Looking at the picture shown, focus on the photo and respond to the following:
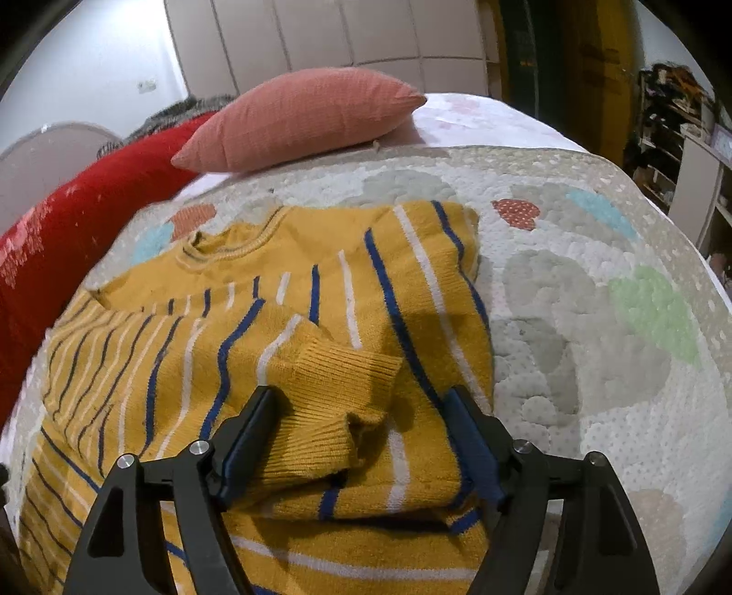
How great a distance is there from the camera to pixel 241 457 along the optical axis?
7.1 centimetres

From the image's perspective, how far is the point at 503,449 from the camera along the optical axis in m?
0.068

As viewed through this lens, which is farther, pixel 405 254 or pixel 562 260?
pixel 562 260

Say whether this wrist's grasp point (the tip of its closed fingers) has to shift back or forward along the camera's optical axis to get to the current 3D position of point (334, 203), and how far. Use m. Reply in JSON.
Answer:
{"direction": "forward", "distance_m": 0.122}

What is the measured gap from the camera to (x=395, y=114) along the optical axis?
0.313 m

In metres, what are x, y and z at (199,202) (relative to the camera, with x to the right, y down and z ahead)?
(-0.240, -0.167, 0.347)

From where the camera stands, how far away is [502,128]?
0.415 m

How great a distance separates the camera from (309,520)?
3.25 inches

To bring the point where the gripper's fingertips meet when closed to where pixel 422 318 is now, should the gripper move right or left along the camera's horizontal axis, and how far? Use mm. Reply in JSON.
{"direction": "right", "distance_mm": 23}

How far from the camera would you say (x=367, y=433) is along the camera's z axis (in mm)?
94

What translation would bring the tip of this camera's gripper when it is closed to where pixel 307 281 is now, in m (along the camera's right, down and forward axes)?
(-0.030, -0.055, 0.019)

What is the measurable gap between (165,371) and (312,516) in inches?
3.75

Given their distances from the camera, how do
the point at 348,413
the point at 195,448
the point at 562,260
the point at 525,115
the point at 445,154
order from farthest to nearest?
1. the point at 525,115
2. the point at 445,154
3. the point at 562,260
4. the point at 348,413
5. the point at 195,448

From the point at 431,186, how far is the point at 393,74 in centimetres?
178.5

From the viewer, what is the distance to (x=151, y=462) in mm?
61

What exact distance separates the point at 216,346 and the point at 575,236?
25.0 centimetres

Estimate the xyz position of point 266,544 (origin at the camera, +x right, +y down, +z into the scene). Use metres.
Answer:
(-0.037, 0.089, 0.078)

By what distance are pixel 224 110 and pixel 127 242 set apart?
11.02 inches

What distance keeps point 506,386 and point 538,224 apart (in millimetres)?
147

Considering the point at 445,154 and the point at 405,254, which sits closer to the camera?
the point at 405,254

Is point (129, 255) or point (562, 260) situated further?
point (129, 255)

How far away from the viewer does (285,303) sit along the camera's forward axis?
0.454 feet

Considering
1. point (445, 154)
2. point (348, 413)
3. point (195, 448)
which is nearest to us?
point (195, 448)

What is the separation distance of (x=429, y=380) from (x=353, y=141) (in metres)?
0.397

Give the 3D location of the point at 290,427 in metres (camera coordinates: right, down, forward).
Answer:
(-0.025, 0.040, 0.092)

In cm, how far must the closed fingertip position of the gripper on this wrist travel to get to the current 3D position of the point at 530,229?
17.2

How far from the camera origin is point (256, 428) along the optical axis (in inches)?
3.28
